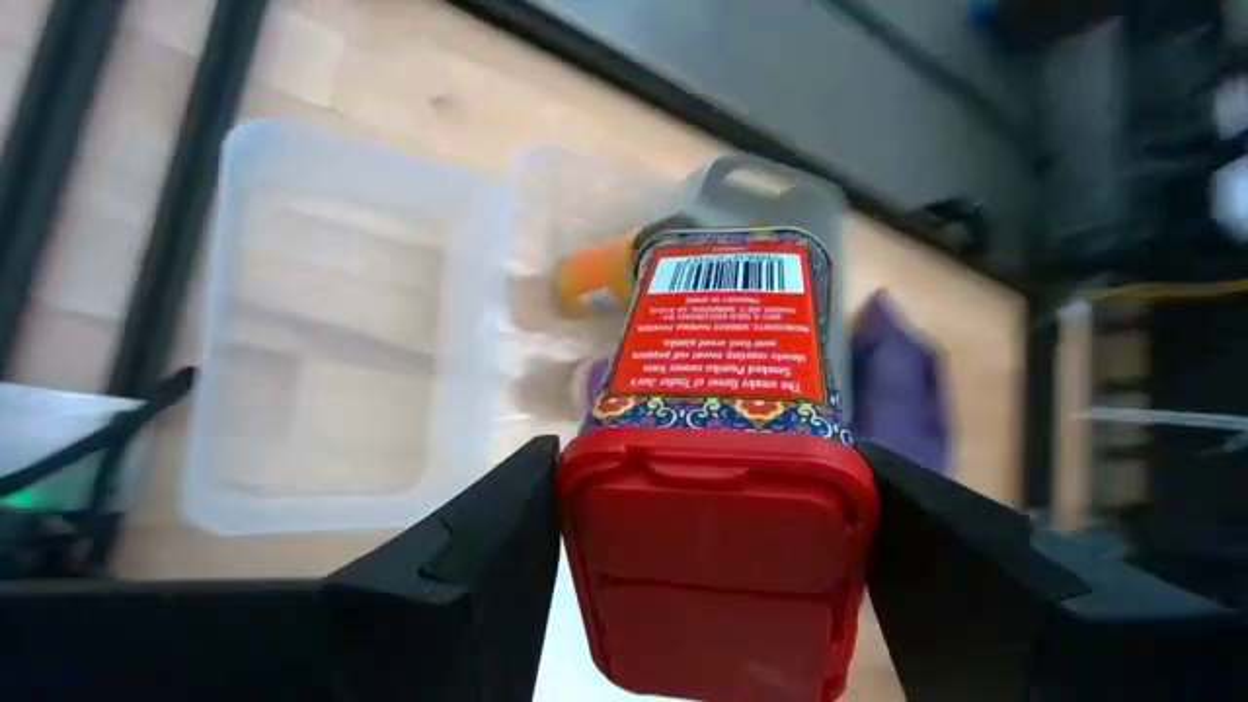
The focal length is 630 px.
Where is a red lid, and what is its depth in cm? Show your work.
Position in the image: (716, 519)
Endpoints: (569, 561), (862, 569)
Size in pixels = √((862 - 569)² + (569 - 561)²) = 293 px
Actual size ≈ 4.2 cm
Distance = focal length × actual size / size in pixels = 630 × 4.2 / 293 = 9.0 cm
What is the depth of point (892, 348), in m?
0.632
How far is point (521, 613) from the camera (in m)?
0.080
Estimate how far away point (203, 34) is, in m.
0.331
